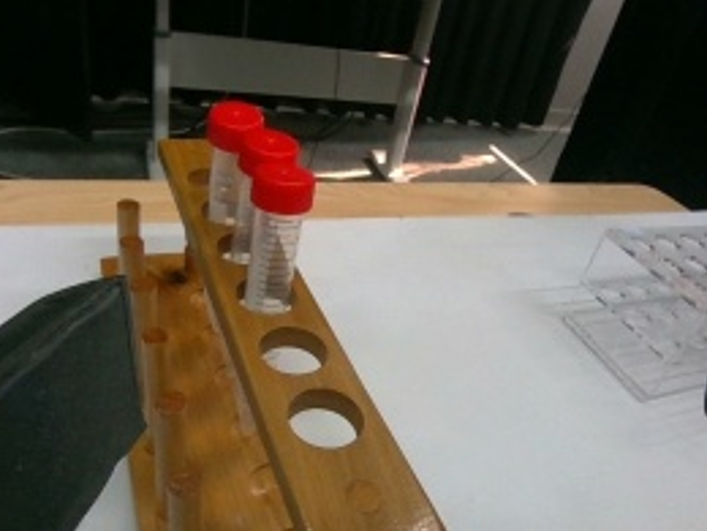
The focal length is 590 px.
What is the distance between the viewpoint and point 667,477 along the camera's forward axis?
0.969ft

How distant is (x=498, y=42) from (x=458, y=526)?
243.9 cm

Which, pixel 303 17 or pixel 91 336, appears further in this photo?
pixel 303 17

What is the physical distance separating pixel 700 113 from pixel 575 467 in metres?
1.312

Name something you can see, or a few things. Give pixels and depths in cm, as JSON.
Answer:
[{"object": "wooden rack", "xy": [297, 398], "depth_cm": 18.0}]

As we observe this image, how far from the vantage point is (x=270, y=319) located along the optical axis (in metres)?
0.206

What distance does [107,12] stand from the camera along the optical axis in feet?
6.308

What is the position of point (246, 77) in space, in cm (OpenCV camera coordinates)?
(-30.6, -53.6, 171.0)

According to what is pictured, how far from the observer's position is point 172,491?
16.3 cm

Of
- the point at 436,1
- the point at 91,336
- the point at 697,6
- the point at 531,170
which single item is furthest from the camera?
the point at 531,170

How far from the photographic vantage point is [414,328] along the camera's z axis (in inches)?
14.07

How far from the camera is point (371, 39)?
2173 millimetres

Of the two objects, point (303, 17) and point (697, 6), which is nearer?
point (697, 6)

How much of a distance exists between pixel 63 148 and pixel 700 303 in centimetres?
180.8

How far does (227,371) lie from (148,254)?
0.126 metres

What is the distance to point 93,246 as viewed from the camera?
14.29 inches

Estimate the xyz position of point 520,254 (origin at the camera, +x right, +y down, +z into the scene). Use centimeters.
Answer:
(13.1, -0.8, 45.9)

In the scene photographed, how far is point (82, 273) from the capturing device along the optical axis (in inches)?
13.39
